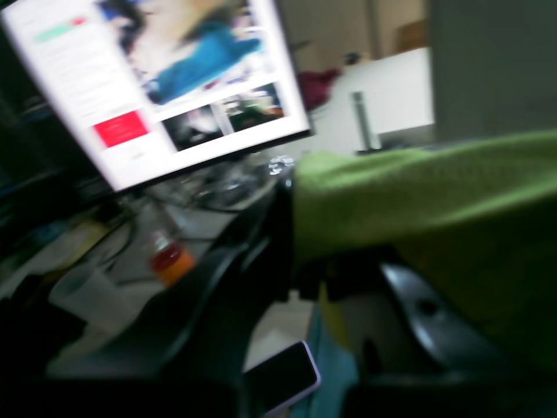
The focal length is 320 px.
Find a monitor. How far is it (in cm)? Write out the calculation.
Position in the image: (163, 76)
Endpoints: (49, 101), (283, 35)
Size in the image = √((283 - 49)² + (101 - 35)²) = 243 px
Physical size ≈ 37.8 cm
Distance from the camera = focal length × physical size / size in the image = 320 × 37.8 / 243 = 49.8 cm
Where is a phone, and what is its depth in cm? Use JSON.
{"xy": [282, 379], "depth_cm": 42.4}
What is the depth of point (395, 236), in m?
0.090
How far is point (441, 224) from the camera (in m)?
0.091
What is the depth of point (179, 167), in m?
0.560
